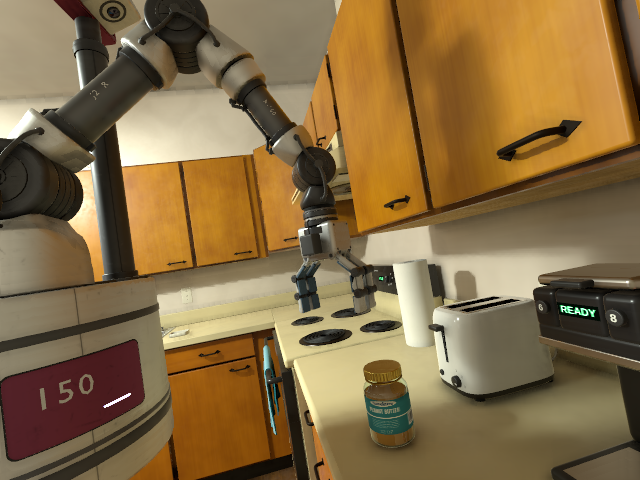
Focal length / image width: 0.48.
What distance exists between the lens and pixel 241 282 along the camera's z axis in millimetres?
2453

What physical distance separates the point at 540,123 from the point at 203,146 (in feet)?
8.03

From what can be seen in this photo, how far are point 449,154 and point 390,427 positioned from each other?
501 millimetres

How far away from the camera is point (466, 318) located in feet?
2.17

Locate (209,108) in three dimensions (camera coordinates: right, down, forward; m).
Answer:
(-0.864, -1.029, 2.509)

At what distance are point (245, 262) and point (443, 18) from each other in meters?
2.14

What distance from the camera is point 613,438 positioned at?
1.597ft

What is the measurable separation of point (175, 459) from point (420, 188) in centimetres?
201.4

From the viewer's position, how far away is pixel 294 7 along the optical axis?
1.85m

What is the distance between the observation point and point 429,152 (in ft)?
2.20

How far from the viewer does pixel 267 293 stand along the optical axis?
97.76 inches

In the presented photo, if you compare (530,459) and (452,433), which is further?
(452,433)

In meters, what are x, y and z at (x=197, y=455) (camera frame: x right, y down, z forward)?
(-0.691, 1.215, 1.808)

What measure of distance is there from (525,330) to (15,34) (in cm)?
265.1

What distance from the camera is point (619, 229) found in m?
0.64

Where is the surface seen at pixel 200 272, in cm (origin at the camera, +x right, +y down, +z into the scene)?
(-89.6, 24.4, 240.3)

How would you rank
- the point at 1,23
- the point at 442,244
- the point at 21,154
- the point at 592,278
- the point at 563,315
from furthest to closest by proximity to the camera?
the point at 1,23 → the point at 442,244 → the point at 21,154 → the point at 563,315 → the point at 592,278

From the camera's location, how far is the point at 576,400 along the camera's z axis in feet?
1.97

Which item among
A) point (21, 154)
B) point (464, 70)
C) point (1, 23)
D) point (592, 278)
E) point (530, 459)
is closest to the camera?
point (592, 278)

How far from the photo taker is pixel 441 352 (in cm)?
73.4

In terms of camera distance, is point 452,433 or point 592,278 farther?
point 452,433

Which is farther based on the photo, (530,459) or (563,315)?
(530,459)

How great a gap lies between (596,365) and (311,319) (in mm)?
1220
